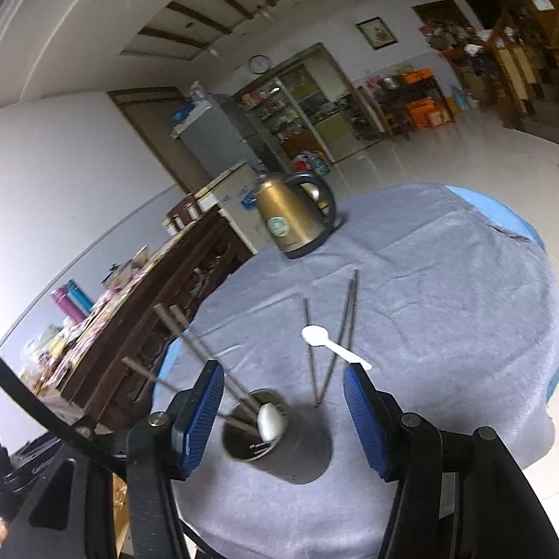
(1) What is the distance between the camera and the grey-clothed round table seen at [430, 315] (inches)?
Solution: Roughly 12.9 inches
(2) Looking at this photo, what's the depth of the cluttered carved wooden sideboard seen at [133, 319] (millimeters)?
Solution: Roughly 663 millimeters
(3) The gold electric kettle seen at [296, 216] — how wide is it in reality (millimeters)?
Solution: Roughly 189 millimeters
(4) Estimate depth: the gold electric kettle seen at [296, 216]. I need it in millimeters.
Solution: Roughly 647 millimeters
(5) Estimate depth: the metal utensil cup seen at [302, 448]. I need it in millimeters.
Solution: Roughly 228 millimeters
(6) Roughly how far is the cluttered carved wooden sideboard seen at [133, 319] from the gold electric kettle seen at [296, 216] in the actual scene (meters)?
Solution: Roughly 0.506 meters
